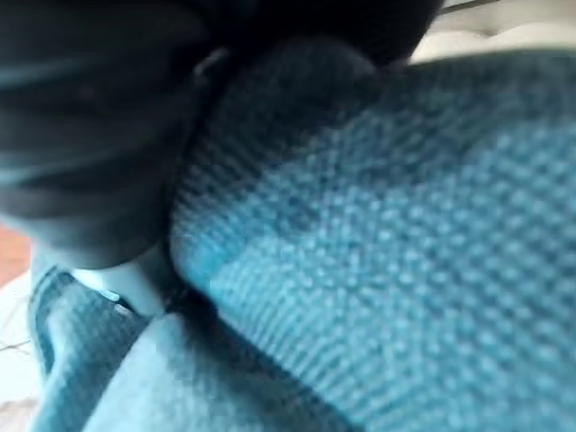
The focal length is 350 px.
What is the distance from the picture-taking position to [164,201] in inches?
2.67

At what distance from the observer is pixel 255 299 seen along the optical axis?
62mm

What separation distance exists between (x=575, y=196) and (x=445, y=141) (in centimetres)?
1.6

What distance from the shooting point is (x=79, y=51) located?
0.04 metres

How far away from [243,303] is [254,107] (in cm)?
3.5

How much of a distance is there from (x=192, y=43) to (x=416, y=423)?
0.06 m

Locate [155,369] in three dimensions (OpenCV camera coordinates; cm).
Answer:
(-2.5, 2.9, 6.4)

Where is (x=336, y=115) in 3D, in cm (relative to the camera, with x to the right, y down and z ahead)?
(0.7, -1.6, 5.7)

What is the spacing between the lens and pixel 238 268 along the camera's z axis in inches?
2.51

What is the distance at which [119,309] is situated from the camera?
0.08 meters

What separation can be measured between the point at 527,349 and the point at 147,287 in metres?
0.07

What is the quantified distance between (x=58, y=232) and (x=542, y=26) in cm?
53.9

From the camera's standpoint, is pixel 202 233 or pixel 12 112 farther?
pixel 202 233

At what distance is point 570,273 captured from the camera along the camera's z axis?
43mm

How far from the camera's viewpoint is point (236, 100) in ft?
0.21

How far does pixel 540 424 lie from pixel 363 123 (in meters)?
0.04

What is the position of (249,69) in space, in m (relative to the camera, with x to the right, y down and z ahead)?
(-0.007, -0.025, 0.063)

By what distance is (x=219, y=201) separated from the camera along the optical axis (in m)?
0.06

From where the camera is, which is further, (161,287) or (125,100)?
(161,287)

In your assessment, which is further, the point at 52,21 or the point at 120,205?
the point at 120,205

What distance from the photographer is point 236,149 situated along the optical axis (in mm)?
63
